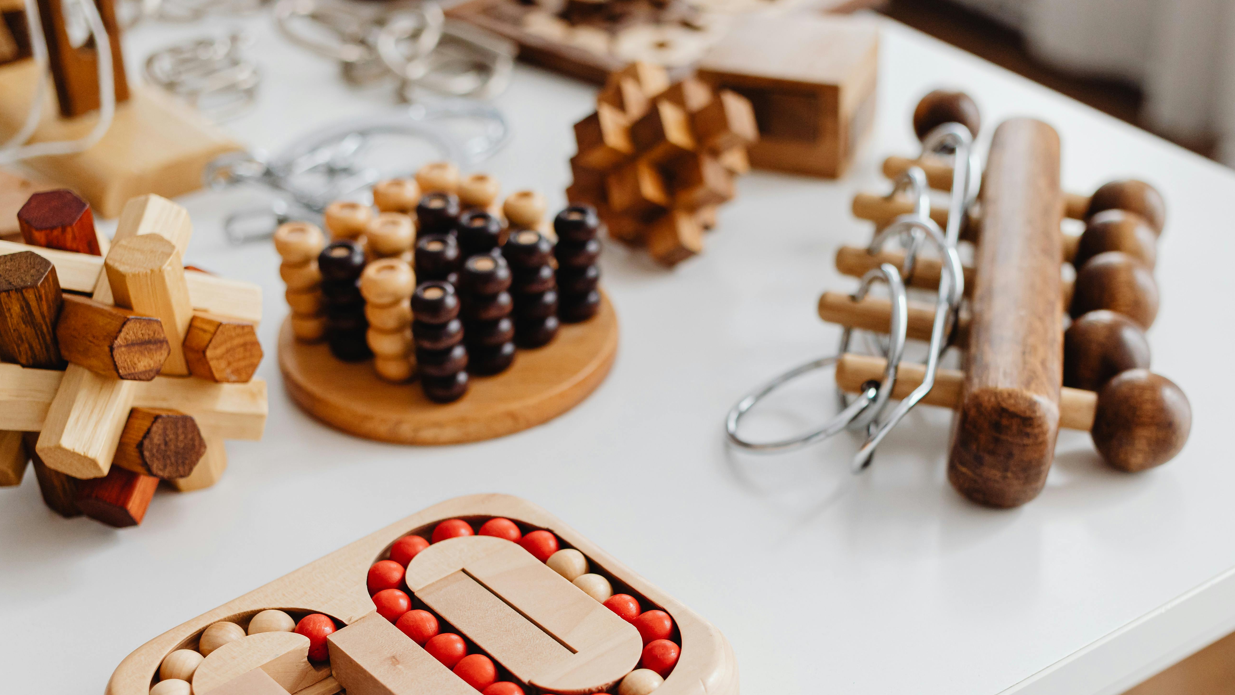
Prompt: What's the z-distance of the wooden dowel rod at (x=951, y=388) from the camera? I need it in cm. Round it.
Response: 51

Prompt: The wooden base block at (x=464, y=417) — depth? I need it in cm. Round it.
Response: 53

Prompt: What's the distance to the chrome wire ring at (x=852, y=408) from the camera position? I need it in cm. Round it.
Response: 52

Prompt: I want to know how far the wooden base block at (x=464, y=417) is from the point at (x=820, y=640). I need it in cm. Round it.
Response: 12

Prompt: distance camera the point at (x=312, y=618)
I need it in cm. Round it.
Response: 46

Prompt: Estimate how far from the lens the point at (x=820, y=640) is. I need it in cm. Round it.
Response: 47

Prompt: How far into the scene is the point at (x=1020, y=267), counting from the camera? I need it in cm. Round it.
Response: 53

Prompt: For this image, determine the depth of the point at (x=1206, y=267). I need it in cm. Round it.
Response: 60

